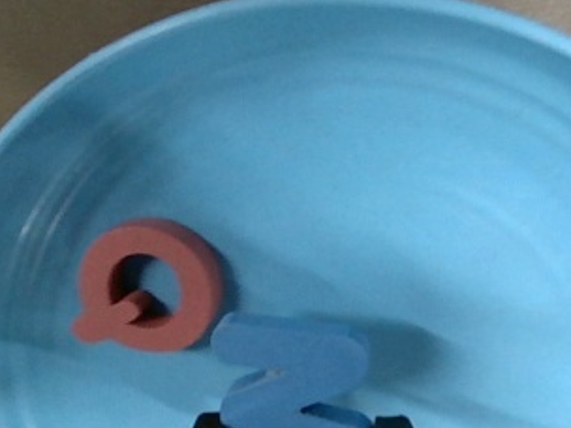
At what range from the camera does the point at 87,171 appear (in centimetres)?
16.4

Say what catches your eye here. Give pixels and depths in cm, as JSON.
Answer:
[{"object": "blue zigzag letter", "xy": [293, 415], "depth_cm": 14.5}, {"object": "blue plate", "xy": [541, 218], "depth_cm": 15.6}]

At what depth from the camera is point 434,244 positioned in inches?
6.42

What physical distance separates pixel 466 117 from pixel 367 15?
0.03 metres

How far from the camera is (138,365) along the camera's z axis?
18.5cm

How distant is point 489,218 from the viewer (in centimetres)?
15.9

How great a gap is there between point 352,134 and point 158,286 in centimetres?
6.0

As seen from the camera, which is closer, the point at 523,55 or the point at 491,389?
the point at 523,55

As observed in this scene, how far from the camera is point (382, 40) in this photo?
0.463 ft

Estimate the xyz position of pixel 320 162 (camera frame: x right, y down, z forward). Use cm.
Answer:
(0.8, -1.1, 16.1)

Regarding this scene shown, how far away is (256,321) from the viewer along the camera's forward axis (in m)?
0.15

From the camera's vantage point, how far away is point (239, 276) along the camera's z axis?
0.17m

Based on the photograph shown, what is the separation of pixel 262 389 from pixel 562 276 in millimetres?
71

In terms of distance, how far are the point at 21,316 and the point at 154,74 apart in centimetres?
7.2

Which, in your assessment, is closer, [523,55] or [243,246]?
[523,55]

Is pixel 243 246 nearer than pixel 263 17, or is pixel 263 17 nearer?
pixel 263 17

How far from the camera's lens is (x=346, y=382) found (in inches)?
5.64

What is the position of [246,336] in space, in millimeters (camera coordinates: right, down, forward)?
(-7, 24, 144)
